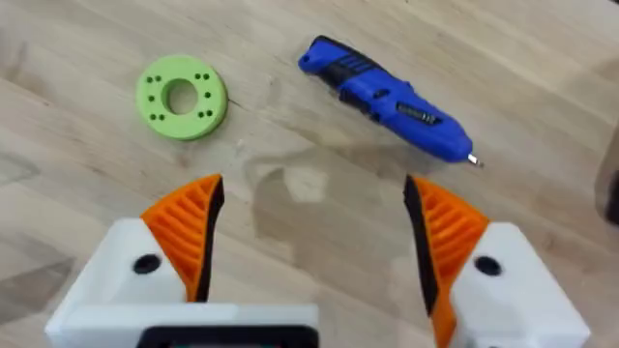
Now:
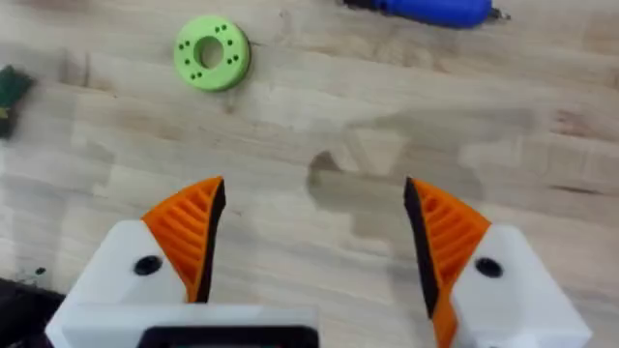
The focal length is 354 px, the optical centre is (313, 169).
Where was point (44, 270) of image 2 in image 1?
out of view
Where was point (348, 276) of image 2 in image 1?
out of view
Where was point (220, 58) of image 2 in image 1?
[190, 107]
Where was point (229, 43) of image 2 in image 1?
[207, 95]
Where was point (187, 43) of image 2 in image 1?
[157, 78]
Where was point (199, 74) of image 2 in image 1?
[161, 117]
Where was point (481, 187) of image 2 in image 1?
[417, 312]
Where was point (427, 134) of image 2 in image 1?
[382, 248]
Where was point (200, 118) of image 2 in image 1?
[147, 161]
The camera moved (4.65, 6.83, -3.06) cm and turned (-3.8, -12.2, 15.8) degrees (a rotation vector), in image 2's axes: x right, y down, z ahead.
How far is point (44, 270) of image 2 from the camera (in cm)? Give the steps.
Same point in image 1: out of view, so can't triangulate
Depth ≈ 49.9 cm
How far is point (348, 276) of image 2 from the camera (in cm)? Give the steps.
Same point in image 1: out of view, so can't triangulate
Depth ≈ 43.9 cm
